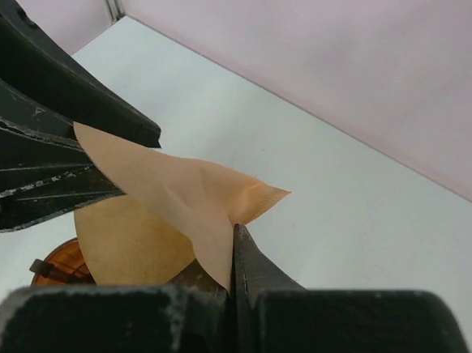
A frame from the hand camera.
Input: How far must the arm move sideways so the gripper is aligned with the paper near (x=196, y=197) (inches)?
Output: Left: 0.6 in.
